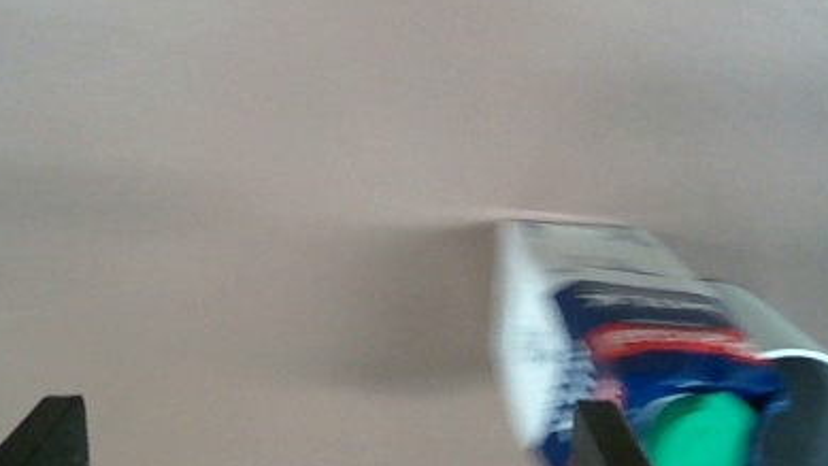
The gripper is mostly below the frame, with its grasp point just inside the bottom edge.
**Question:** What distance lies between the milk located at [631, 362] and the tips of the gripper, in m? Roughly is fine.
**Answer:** 0.14

